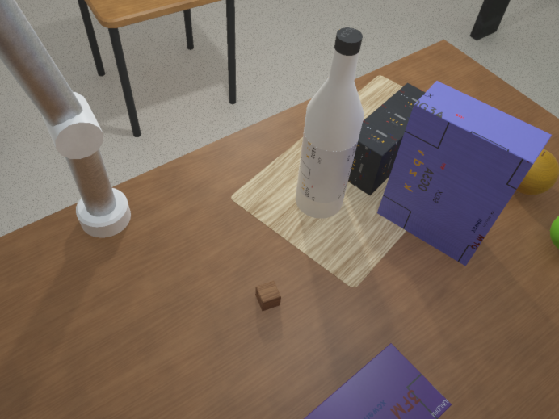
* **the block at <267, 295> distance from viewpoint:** 68.6 centimeters.
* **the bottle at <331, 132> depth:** 65.8 centimeters.
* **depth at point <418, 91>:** 85.6 centimeters.
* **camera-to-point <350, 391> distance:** 58.2 centimeters.
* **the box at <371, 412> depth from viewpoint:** 56.9 centimeters.
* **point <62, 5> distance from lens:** 227.6 centimeters.
